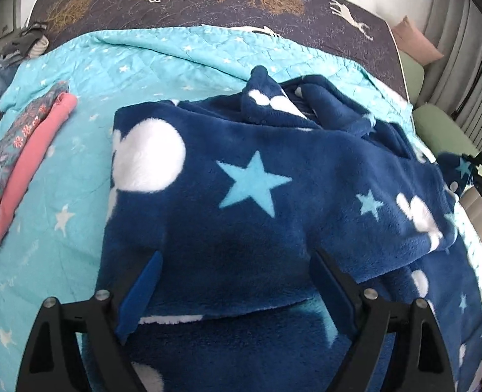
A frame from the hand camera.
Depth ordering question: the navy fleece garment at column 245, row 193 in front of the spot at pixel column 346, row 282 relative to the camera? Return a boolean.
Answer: false
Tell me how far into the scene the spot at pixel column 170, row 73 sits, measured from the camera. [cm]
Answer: Close to 39 centimeters.
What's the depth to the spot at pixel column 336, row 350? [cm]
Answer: It's 7 centimeters away.
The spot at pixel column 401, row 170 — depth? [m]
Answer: I'd say 0.15 meters.
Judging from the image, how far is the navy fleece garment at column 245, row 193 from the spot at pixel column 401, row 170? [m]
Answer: My estimate is 0.16 meters.
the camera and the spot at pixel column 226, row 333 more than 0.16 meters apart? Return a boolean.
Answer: false
